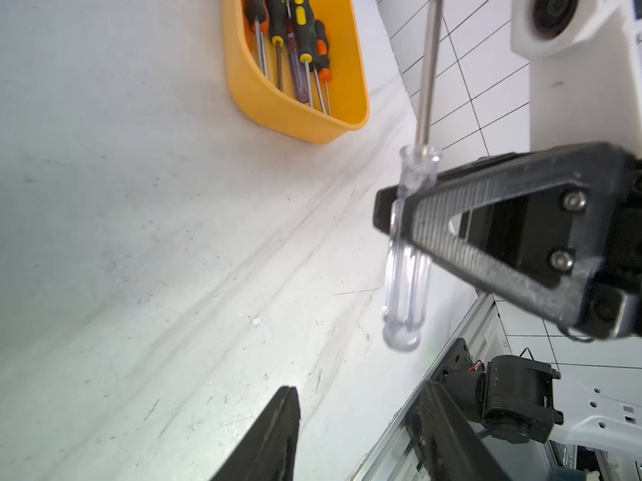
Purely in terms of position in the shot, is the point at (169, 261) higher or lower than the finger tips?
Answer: higher
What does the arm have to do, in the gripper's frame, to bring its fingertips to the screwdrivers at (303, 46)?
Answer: left 0.058 m, then up 0.138 m, then forward 0.330 m
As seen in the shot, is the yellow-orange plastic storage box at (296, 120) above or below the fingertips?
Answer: above
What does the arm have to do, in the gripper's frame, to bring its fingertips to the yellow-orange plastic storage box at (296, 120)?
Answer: left 0.057 m, then up 0.065 m, then forward 0.246 m
